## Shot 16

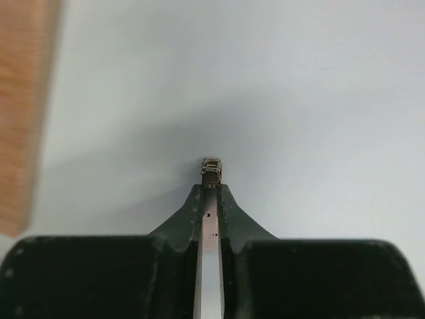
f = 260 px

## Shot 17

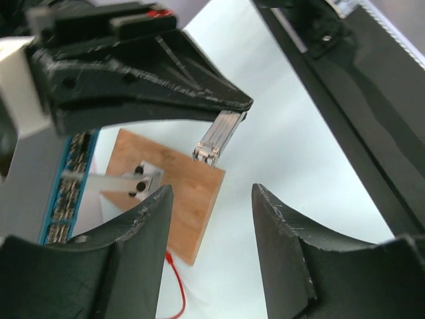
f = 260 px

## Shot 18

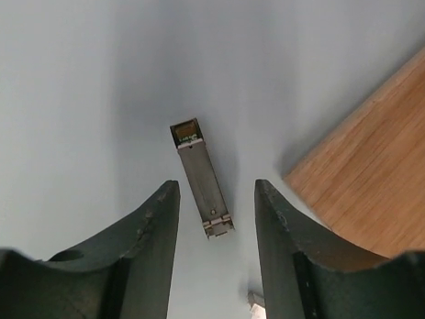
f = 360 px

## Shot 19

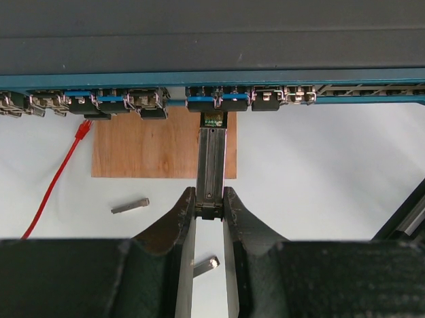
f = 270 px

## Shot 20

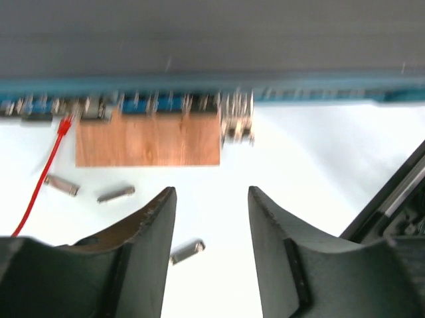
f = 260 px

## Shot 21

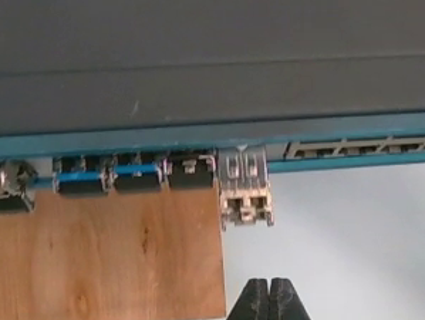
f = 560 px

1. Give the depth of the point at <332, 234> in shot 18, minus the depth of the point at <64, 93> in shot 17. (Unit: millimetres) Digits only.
-44
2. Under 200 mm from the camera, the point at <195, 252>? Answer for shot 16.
Yes.
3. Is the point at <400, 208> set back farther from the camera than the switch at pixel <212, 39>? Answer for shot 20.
Yes.
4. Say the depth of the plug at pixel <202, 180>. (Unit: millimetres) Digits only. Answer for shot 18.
167
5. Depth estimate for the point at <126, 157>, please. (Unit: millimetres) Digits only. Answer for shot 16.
152
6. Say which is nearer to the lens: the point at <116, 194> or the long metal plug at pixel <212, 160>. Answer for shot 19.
long metal plug at pixel <212, 160>
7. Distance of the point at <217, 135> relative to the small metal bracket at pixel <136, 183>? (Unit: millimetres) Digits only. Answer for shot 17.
497
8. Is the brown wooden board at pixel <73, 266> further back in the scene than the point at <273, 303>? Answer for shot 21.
Yes.
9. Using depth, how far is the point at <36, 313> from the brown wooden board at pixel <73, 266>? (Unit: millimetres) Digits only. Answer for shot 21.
43
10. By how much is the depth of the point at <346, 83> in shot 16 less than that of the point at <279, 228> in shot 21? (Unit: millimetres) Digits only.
330
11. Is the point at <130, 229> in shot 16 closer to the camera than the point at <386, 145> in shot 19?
Yes.
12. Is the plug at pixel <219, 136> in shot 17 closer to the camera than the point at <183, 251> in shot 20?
Yes.
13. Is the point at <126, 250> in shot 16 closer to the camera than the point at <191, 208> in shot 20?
Yes.
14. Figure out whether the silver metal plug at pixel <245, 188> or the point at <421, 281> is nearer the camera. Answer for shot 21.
silver metal plug at pixel <245, 188>
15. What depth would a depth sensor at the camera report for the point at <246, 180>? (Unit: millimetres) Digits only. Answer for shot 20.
413
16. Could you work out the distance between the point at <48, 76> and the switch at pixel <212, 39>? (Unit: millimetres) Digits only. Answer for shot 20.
65
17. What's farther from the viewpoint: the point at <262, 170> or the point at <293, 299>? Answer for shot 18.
point at <262, 170>
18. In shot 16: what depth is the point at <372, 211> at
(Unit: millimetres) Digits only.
152
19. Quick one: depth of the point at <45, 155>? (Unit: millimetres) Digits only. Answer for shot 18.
168
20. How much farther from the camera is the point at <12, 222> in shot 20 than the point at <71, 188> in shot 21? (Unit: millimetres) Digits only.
249
